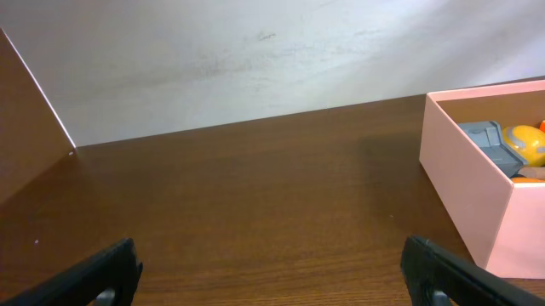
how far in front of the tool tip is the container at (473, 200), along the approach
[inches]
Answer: approximately 5.5 inches
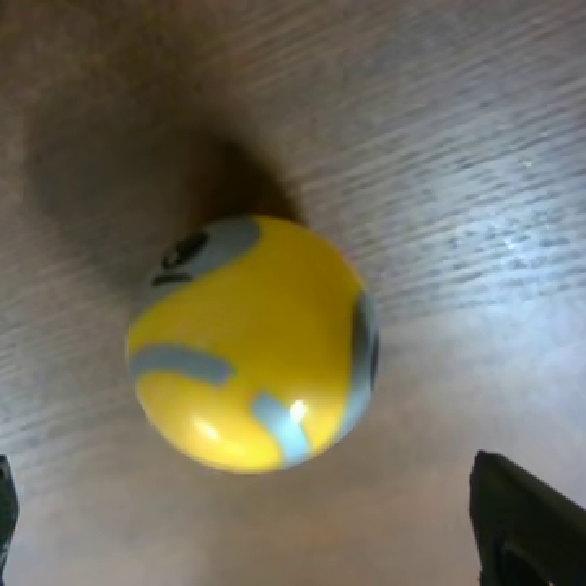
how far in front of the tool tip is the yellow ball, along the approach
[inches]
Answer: approximately 0.6 inches
